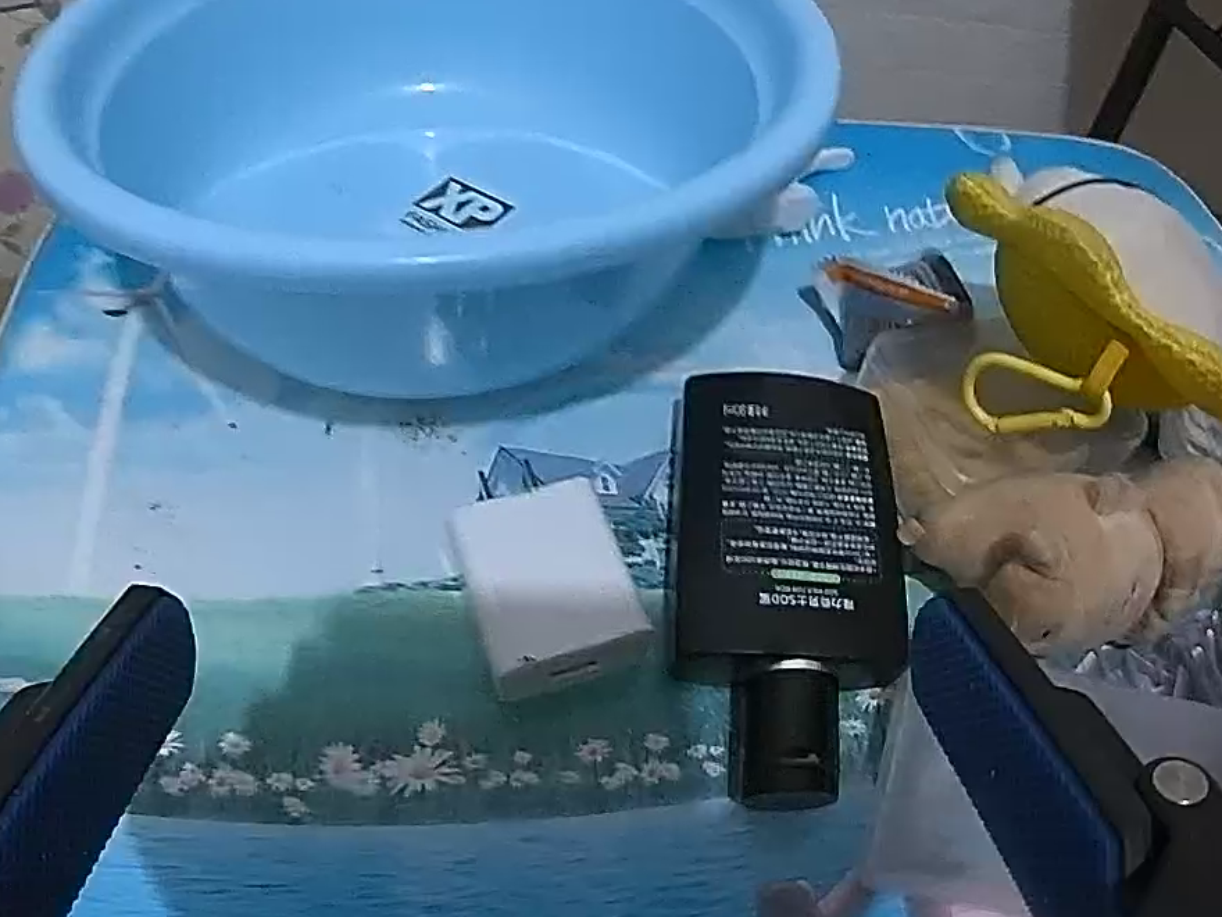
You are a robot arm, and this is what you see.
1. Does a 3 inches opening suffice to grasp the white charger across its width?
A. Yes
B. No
A
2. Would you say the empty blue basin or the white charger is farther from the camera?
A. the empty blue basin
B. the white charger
A
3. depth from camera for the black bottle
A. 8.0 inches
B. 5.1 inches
A
